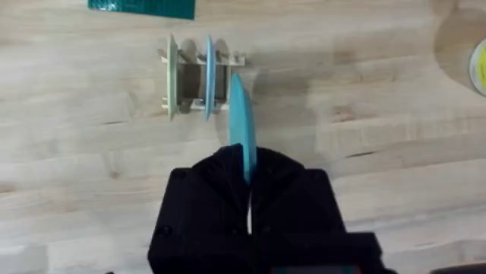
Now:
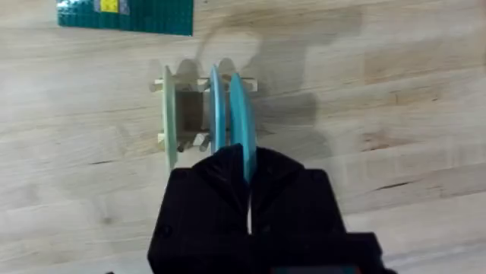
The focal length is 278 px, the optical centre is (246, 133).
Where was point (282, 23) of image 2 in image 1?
[267, 13]
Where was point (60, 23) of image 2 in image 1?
[89, 6]
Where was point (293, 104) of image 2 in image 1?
[275, 79]
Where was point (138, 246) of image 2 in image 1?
[140, 199]
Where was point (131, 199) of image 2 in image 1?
[136, 156]
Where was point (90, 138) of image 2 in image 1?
[105, 101]
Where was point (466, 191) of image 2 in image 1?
[424, 161]
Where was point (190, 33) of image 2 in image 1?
[192, 18]
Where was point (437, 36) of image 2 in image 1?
[393, 28]
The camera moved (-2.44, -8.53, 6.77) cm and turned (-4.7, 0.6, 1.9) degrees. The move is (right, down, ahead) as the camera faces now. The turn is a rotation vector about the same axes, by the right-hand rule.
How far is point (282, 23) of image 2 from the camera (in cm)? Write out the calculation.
Same point in image 1: (267, 13)
Lens distortion: small
Without the rotation = (267, 13) rotated by (4.7, -0.6, -1.9) degrees = (260, -16)
Parallax in y = -16 - 23 = -39 px
Pixels from centre = -16 - 133 = -149 px
Depth = (focal length * move down - pixels from centre * move ahead) / parallax = (278 * (-8.53) - (-149) * 6.77) / (-39) = (-2371.34 - (-1008.73)) / (-39) = -1362.61 / (-39) = 34.9 cm
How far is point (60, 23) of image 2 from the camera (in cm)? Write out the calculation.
Same point in image 1: (89, 6)
Lens distortion: small
Without the rotation = (89, 6) rotated by (4.7, -0.6, -1.9) degrees = (74, -18)
Parallax in y = -18 - 23 = -41 px
Pixels from centre = -18 - 133 = -151 px
Depth = (focal length * move down - pixels from centre * move ahead) / parallax = (278 * (-8.53) - (-151) * 6.77) / (-41) = (-2371.34 - (-1022.27)) / (-41) = -1349.07 / (-41) = 32.9 cm
